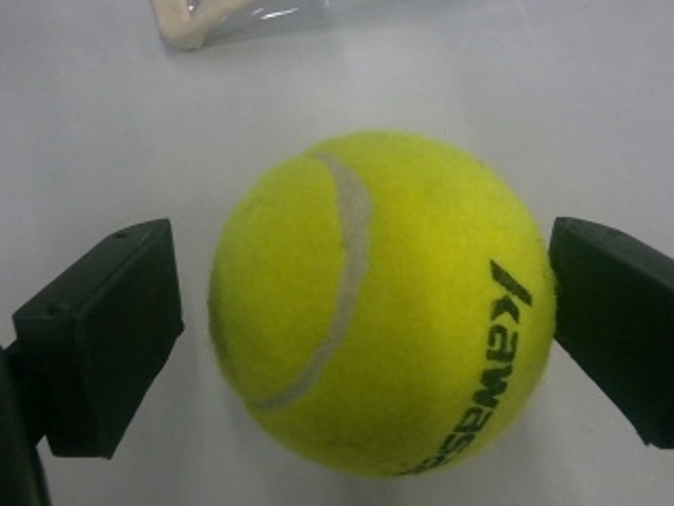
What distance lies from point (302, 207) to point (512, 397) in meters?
0.045

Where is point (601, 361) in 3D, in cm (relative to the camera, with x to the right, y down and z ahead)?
(4.7, 1.9, 8.2)

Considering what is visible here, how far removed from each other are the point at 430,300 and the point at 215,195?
8.6 cm

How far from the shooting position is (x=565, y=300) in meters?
0.089

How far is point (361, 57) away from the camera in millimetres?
138

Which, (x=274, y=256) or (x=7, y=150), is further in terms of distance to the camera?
(x=7, y=150)

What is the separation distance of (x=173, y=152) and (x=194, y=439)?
0.268 feet

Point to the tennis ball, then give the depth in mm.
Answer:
[384, 306], 65 mm

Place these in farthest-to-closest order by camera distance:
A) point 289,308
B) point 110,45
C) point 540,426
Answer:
point 110,45 > point 540,426 > point 289,308

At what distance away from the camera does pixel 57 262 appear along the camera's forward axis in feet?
0.429

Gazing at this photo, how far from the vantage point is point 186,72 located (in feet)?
0.456

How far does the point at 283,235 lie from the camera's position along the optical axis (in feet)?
0.233

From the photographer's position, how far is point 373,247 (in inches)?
2.61

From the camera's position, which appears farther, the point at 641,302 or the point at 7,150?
the point at 7,150

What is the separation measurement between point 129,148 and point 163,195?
0.018 meters

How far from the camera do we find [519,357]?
0.072 meters

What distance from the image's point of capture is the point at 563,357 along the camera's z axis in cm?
12.3

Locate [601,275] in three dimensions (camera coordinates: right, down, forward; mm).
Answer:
(46, 4, 81)
